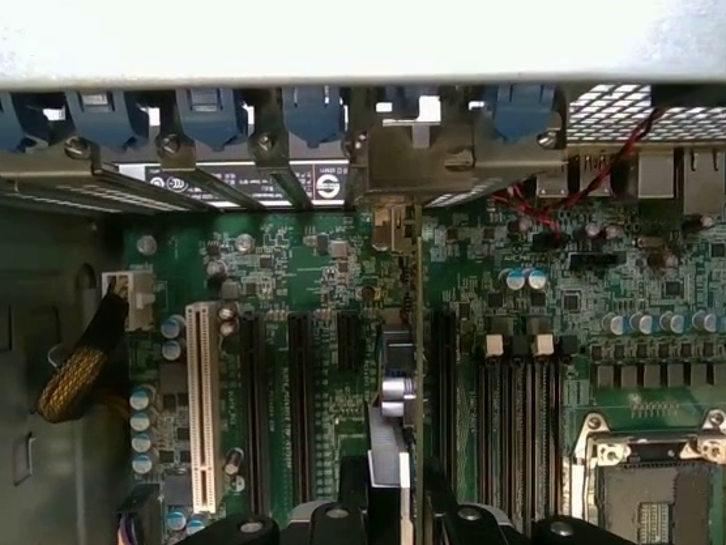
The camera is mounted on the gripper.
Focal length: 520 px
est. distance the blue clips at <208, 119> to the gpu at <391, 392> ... 0.078 m
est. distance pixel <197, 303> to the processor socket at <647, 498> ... 0.215 m
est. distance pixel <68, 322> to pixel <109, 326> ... 0.036 m
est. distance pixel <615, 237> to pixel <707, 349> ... 0.066 m
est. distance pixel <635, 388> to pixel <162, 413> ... 0.207 m
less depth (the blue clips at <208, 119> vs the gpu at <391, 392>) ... the blue clips
